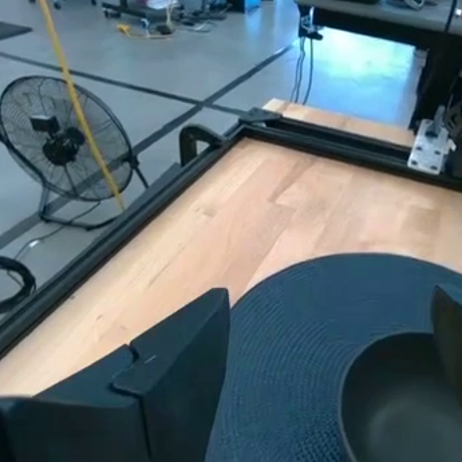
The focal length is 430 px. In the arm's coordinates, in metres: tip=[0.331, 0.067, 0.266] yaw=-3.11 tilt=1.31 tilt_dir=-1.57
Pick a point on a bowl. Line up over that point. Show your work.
Bowl: pixel (418, 395)
Where the gripper would land: below the picture
Offset right in the picture: about 0.119 m
Offset up in the picture: about 0.130 m
Picture right, in the arm's axes = (cos(yaw), sin(yaw)) = (cos(-3.11), sin(-3.11)) = (-1.000, -0.032)
Picture up, in the arm's axes = (-sin(yaw), cos(yaw)) = (0.032, -1.000)
Move = offset right * picture right + offset up * picture up = 0.119 * (-1.000, -0.032) + 0.130 * (0.032, -1.000) = (-0.115, -0.134) m
Goal = tip + move = (0.331, 0.067) + (-0.115, -0.134) = (0.216, -0.067) m
Length of the move = sqrt((-0.115)^2 + (-0.134)^2) = 0.177 m
Lined up before the move (within 0.02 m)? 0.177 >= 0.02, so no
